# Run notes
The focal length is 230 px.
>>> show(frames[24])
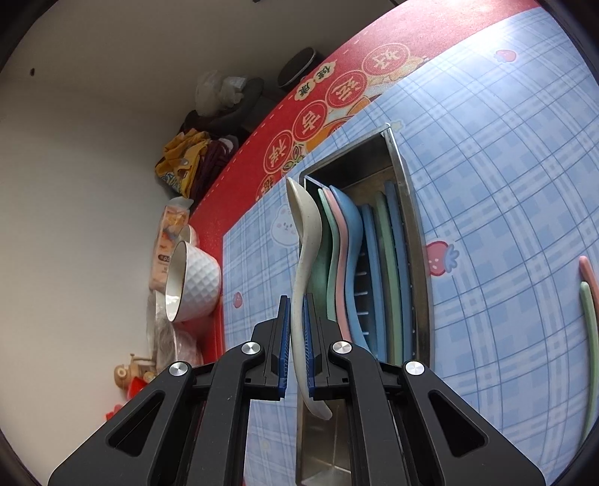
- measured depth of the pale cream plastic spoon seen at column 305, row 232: 12.4 centimetres.
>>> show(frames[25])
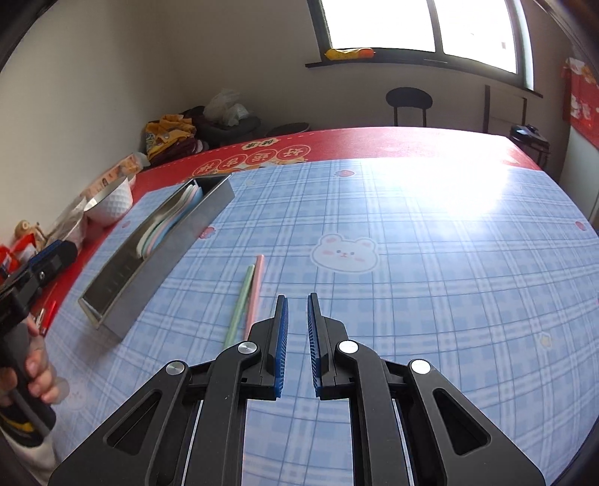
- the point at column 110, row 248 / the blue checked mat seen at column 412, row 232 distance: 50.2 centimetres.
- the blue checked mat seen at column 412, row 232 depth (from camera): 22.5 centimetres.
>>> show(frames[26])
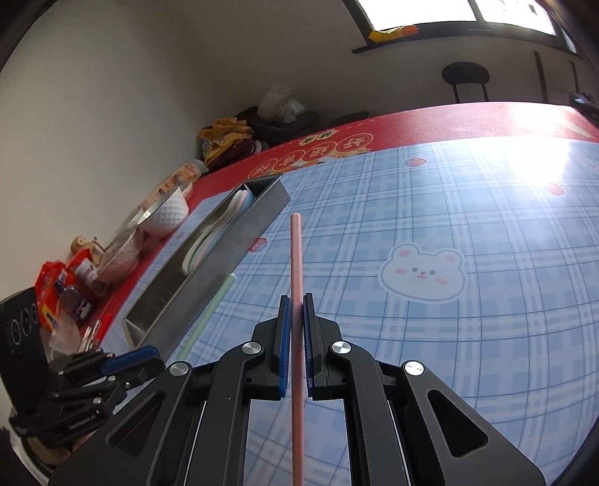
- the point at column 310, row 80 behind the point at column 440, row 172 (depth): 76.4 centimetres.
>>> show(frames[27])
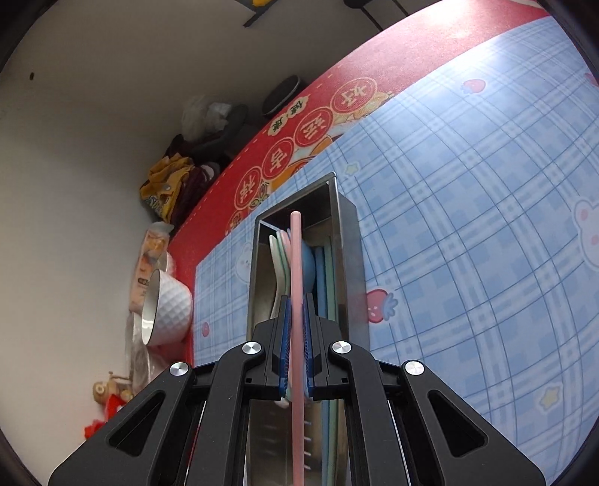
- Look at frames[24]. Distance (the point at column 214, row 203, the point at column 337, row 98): 36.0 centimetres.
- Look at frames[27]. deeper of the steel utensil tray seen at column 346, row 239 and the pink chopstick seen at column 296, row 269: The steel utensil tray.
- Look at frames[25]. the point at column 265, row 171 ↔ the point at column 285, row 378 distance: 35.3 centimetres.
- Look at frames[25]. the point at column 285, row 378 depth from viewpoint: 14.7 centimetres.
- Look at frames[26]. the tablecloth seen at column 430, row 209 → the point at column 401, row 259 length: 6.5 centimetres.
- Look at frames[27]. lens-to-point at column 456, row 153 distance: 13.4 centimetres.
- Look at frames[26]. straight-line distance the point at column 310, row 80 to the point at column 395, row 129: 92.3 centimetres.
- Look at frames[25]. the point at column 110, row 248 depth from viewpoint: 34.7 centimetres.
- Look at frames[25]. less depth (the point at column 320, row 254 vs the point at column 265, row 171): The point at column 320, row 254.
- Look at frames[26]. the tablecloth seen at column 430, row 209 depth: 18.6 centimetres.
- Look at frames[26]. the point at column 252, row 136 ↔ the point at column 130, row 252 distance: 77.4 centimetres.
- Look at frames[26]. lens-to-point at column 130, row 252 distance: 44.9 centimetres.
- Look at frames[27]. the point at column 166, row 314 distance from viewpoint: 32.1 centimetres.
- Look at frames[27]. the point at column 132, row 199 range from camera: 77.9 centimetres.
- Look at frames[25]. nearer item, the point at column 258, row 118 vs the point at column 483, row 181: The point at column 483, row 181.
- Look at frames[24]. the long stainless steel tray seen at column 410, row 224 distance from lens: 11.8 centimetres.
